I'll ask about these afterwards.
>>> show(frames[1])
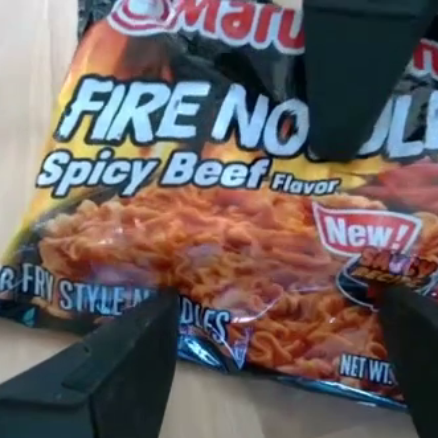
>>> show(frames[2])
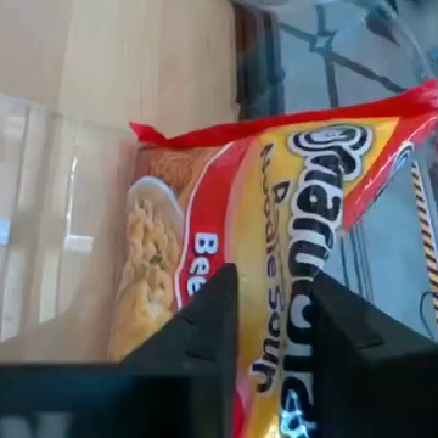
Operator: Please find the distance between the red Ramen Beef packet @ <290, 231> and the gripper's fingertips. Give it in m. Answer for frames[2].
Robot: roughly 0.022 m
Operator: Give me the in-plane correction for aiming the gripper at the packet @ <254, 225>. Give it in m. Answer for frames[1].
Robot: Shift 0.007 m left and 0.023 m up.
